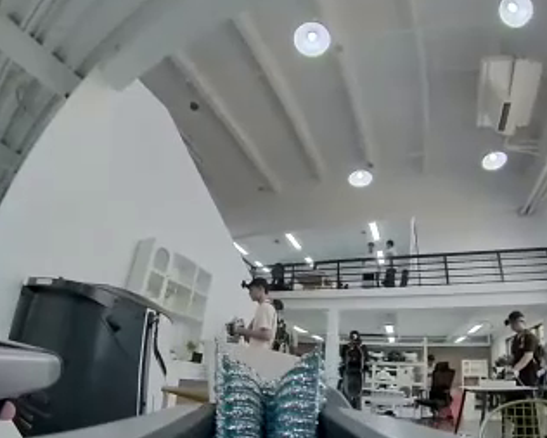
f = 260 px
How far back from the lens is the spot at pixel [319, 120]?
5.21 meters.
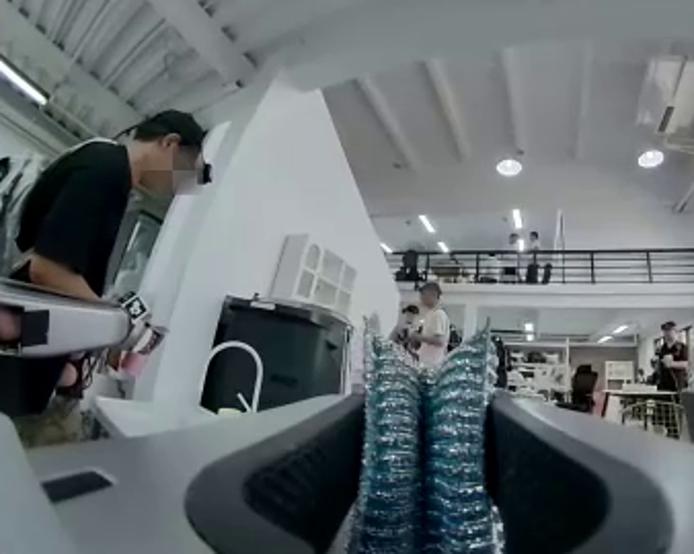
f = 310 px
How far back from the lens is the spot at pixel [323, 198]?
3.38 meters.
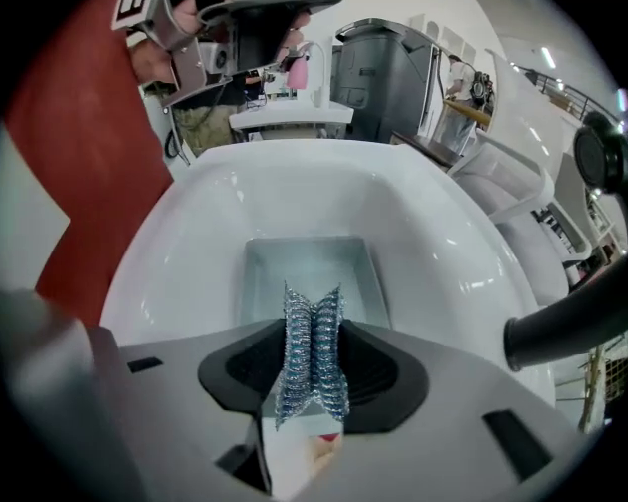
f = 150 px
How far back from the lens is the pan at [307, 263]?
0.22 meters.
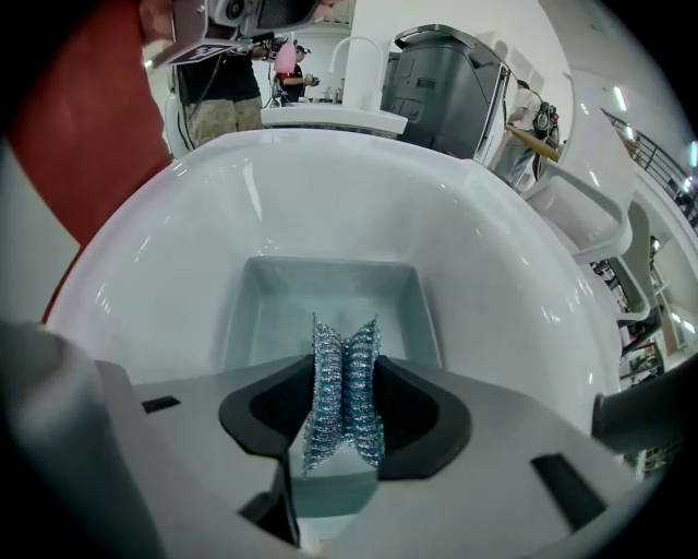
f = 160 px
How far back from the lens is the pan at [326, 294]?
0.16 meters.
